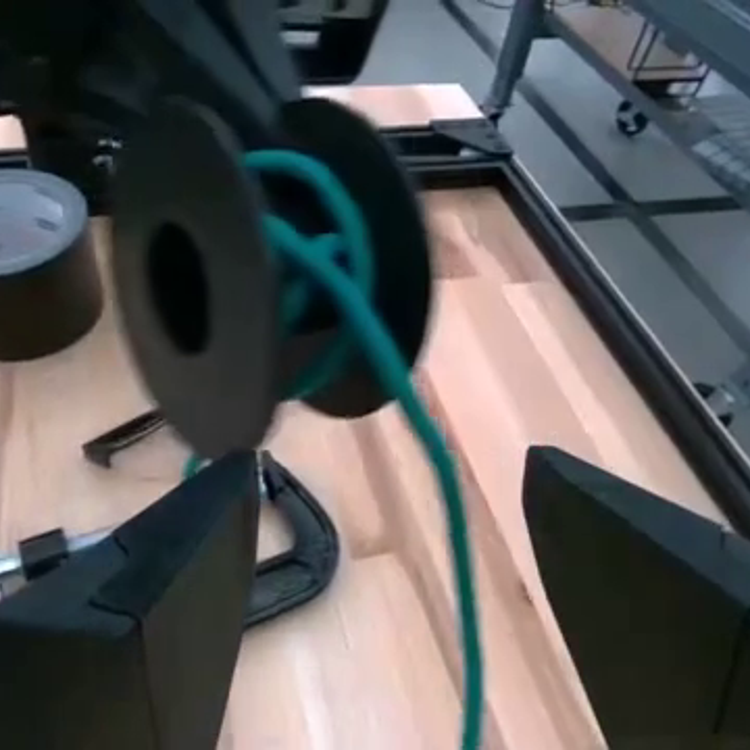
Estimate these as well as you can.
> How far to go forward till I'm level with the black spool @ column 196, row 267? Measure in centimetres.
3.0 cm
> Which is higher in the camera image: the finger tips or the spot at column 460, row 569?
the finger tips
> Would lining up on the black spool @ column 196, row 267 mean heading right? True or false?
false
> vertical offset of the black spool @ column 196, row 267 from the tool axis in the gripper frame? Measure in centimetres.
up 2.9 cm
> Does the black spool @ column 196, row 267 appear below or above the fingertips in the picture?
above
